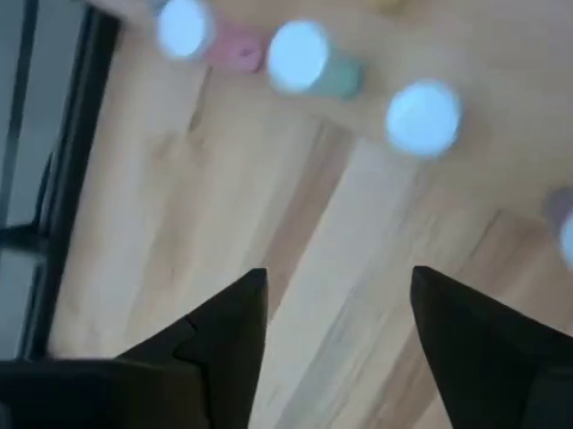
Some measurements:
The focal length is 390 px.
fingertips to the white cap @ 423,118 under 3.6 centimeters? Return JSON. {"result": false}
